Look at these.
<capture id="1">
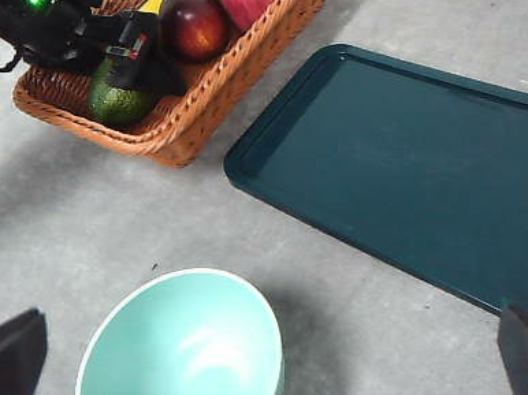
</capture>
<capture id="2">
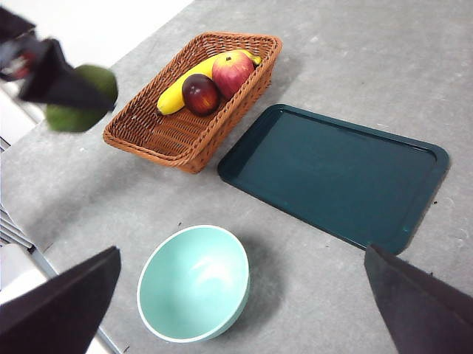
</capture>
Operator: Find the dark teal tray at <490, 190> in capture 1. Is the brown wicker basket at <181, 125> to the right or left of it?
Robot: Left
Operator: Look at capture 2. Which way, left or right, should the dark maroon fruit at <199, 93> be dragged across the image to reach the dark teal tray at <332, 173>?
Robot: Right
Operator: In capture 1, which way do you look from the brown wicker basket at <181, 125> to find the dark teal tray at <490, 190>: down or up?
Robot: Down
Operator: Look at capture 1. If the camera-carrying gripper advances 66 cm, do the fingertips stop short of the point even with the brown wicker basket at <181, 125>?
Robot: No
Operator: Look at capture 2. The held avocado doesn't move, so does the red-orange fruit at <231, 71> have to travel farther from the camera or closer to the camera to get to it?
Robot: Closer
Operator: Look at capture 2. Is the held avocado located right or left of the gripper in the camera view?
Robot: Left
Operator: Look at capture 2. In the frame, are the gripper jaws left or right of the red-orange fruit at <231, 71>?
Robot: Right
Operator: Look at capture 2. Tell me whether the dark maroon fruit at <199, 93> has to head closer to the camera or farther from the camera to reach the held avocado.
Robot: Closer
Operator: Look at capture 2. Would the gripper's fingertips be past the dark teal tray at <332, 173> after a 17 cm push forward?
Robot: No
